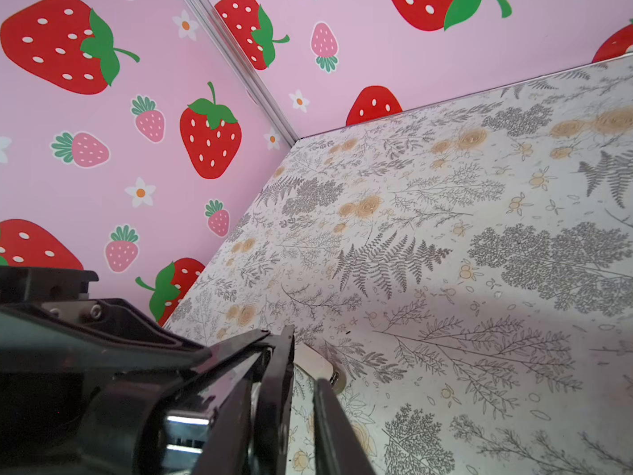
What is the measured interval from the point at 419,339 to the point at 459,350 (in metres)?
0.04

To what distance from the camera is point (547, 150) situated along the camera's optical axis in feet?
1.27

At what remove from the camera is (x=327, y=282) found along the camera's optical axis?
44.9 centimetres

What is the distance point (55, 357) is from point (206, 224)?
683 millimetres

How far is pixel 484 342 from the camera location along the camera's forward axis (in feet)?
0.97

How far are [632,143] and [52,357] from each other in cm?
49.3

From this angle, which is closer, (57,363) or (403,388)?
(57,363)

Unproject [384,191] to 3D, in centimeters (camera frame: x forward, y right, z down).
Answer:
(50.6, 10.8, -7.2)

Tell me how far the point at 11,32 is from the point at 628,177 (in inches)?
35.55

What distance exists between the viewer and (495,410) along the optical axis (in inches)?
10.25

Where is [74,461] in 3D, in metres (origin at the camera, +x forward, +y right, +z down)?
(0.099, -0.086, 0.074)

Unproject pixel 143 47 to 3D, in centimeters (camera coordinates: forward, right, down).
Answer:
(61.7, -38.8, -40.0)

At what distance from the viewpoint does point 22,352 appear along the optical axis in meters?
0.10

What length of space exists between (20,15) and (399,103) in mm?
744

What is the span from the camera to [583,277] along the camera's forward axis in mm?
288

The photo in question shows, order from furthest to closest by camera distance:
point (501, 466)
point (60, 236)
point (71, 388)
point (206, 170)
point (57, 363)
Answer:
point (206, 170), point (60, 236), point (501, 466), point (71, 388), point (57, 363)

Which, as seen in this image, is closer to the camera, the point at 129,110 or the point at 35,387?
the point at 35,387

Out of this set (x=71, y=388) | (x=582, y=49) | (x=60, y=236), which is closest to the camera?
(x=71, y=388)

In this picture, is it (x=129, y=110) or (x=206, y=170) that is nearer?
(x=129, y=110)

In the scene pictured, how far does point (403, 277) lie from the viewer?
1.257 feet

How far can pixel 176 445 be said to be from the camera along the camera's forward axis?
0.09 metres

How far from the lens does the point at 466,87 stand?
563 mm

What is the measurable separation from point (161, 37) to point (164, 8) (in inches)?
2.56
